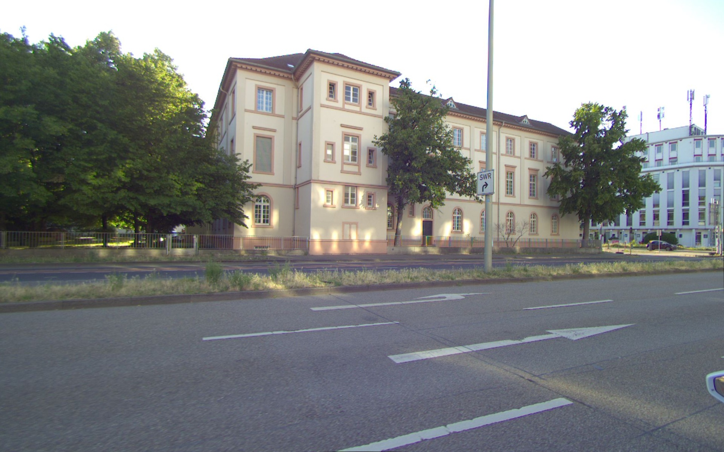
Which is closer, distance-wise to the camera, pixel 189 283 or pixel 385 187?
pixel 189 283

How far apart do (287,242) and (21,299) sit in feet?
70.3

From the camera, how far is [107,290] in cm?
705

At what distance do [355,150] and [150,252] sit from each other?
14.3 metres

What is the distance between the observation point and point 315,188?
2469 cm

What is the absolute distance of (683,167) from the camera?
7388 centimetres

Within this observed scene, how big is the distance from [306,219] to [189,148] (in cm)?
813

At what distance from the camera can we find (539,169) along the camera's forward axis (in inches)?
1626

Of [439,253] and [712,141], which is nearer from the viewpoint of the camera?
[439,253]

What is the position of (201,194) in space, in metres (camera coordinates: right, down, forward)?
(-9.60, -1.95, 21.78)

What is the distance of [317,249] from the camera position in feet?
81.3

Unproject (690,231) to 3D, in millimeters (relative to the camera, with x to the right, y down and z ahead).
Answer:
(63874, 507, 72867)

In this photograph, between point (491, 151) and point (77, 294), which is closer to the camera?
point (77, 294)

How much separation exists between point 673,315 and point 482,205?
3109cm

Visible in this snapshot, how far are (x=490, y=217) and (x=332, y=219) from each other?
19365 mm

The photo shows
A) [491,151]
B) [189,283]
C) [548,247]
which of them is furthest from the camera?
[491,151]

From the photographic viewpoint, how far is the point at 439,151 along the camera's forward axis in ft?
93.2

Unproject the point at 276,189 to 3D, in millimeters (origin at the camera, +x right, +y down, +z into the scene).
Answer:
(-6456, -2782, 27303)

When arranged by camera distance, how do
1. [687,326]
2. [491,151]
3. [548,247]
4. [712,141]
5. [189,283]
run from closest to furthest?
[687,326] < [189,283] < [548,247] < [491,151] < [712,141]

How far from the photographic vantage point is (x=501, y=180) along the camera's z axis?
127ft

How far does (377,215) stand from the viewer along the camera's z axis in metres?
26.9

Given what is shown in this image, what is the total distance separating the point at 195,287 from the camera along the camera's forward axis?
7736 mm

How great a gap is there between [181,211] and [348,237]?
11.1 metres
